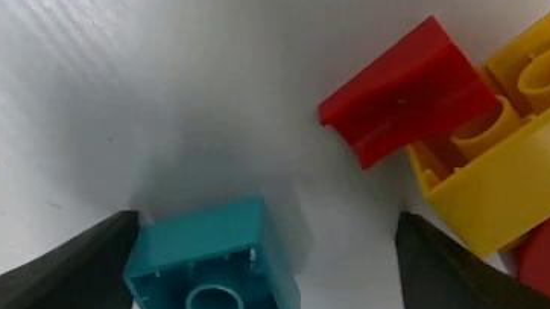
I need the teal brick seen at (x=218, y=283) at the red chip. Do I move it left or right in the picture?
right
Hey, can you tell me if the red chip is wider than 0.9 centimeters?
yes
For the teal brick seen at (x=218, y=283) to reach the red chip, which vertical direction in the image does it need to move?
up
